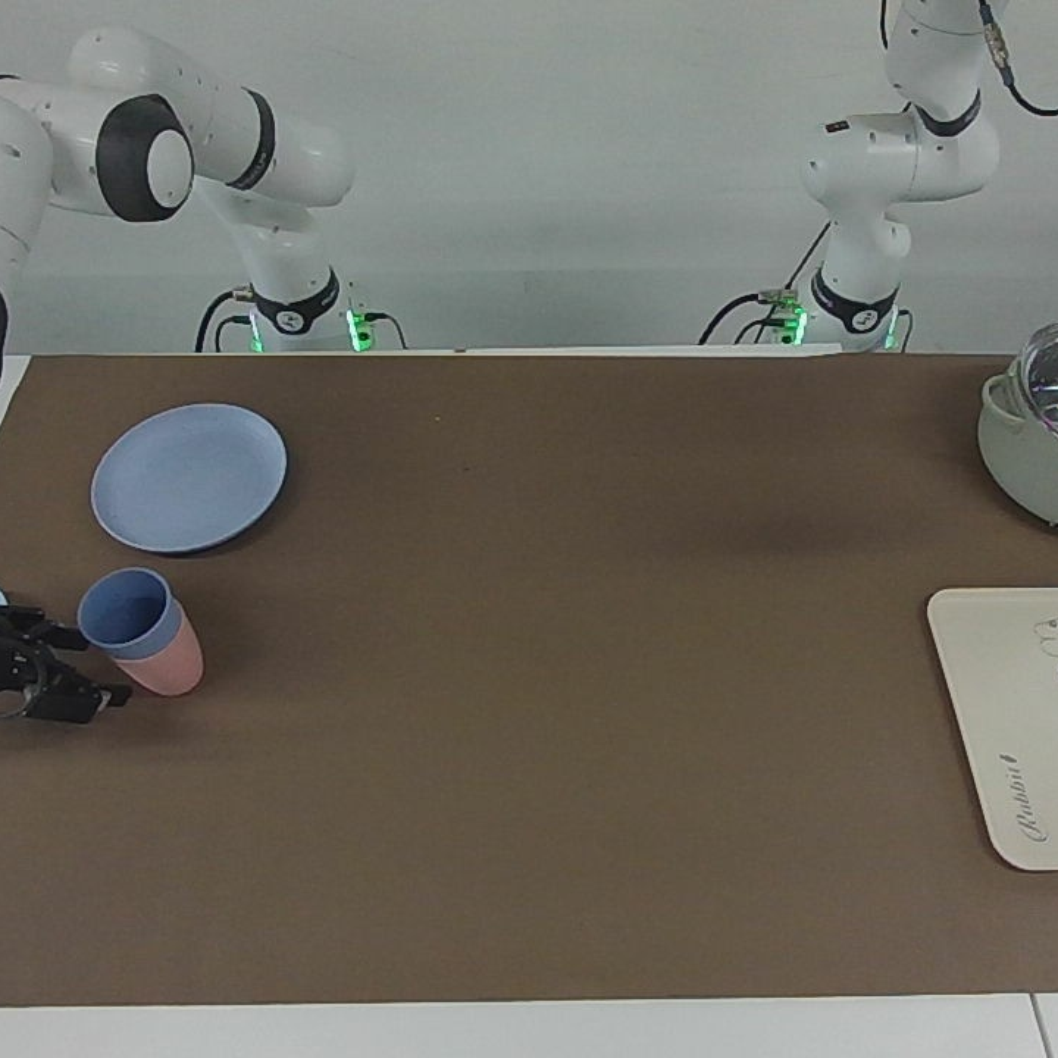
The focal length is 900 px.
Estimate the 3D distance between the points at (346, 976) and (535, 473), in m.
0.591
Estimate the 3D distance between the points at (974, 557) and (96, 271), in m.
1.742
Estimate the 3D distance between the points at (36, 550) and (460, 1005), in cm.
70.5
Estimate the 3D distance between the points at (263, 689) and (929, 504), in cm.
80.0
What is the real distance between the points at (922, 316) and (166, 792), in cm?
181.4
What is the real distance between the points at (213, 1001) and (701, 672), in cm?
54.8
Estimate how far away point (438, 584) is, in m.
1.030
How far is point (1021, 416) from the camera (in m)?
1.034
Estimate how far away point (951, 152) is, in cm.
110.0
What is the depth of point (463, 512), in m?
1.091
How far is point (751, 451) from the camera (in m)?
1.157
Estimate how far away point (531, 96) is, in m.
1.586
